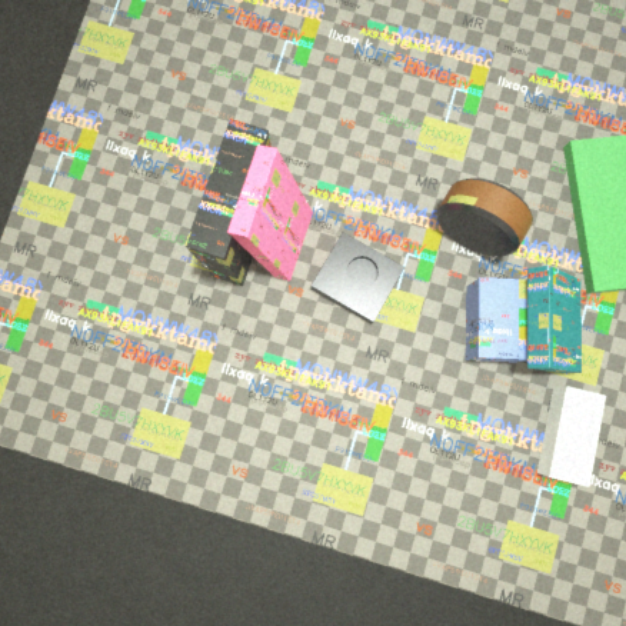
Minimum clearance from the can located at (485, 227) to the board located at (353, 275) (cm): 6
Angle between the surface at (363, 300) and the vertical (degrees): 90
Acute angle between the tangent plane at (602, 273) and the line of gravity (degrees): 90
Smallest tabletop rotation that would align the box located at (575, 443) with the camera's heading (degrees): 14
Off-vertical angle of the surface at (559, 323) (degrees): 49
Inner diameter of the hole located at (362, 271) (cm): 3
